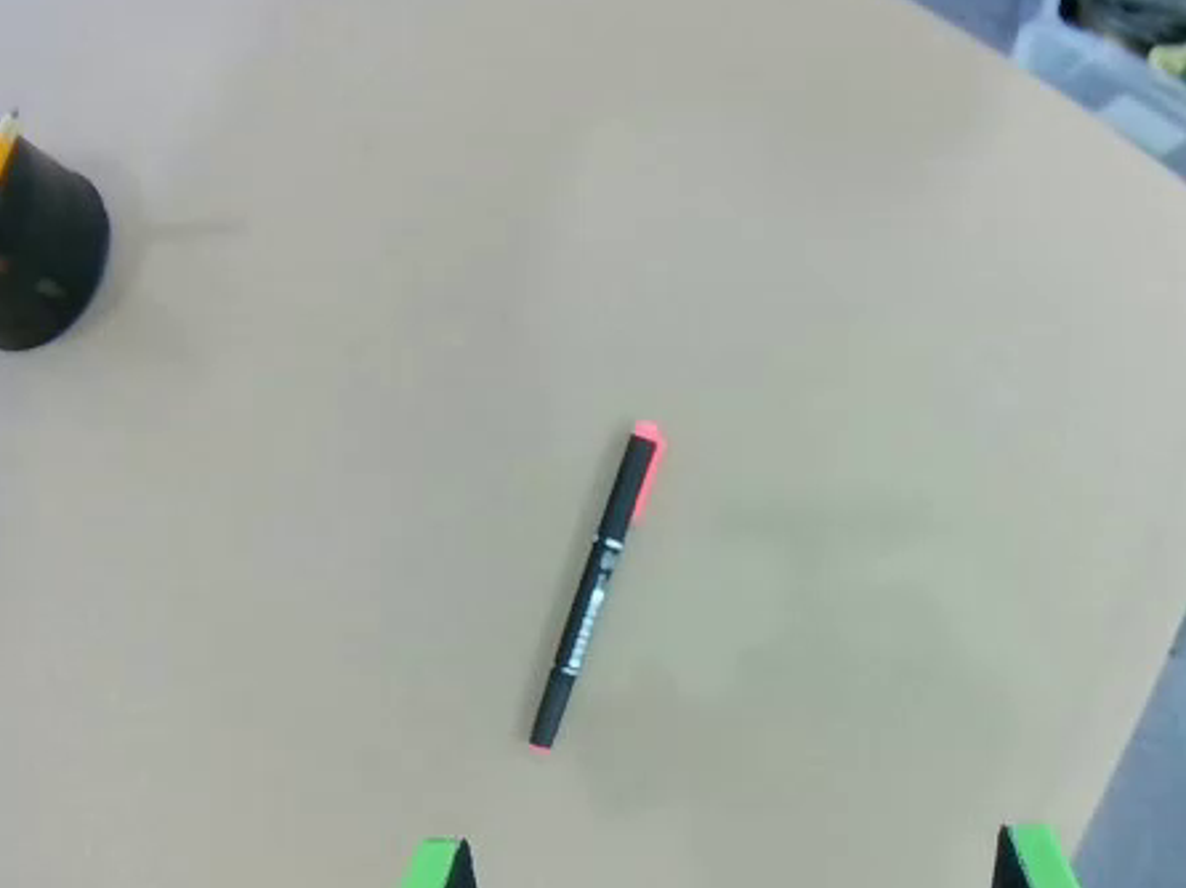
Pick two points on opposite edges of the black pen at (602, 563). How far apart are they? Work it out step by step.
True size ≈ 13.3 cm
Edge pixels: (535, 748), (653, 426)
Size in the image = √((653 - 535)² + (748 - 426)²) = 343 px
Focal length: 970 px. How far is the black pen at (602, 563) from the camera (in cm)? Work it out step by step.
Distance from the camera = focal length × true size / size in the image = 970 × 13.3 / 343 = 37.6 cm
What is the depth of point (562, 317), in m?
0.369
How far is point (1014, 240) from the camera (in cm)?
40.0
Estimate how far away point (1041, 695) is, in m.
0.416
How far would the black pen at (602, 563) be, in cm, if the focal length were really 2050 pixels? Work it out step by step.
Distance from the camera = focal length × true size / size in the image = 2050 × 13.3 / 343 = 79.5 cm
